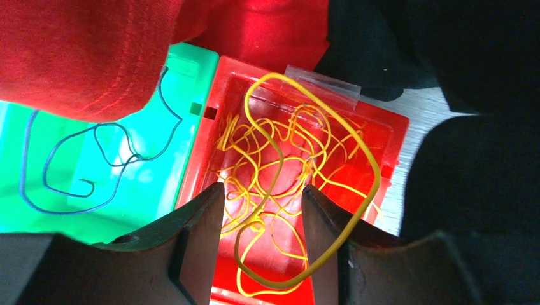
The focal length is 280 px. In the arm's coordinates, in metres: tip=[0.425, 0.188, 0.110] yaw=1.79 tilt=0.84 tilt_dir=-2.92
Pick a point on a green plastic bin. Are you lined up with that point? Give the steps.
Green plastic bin: pixel (143, 201)
Going straight down, the gripper lands at: (262, 173)
Error right in the image ≈ -0.106 m
Error up in the image ≈ -0.026 m
Image right, in the arm's axes = (cos(yaw), sin(yaw)) = (cos(1.79), sin(1.79)) = (-0.217, 0.976)
Image up, in the arm's axes = (-sin(yaw), cos(yaw)) = (-0.976, -0.217)
Move = error right × image right + error up × image up = -0.106 × (-0.217, 0.976) + (-0.026) × (-0.976, -0.217) = (0.048, -0.098) m
New position = tip + move = (0.425, 0.188) + (0.048, -0.098) = (0.473, 0.090) m
Distance to move = √(0.048² + (-0.098)²) = 0.109 m
Lined up (within 0.02 m)? 0.109 ≥ 0.02, so no
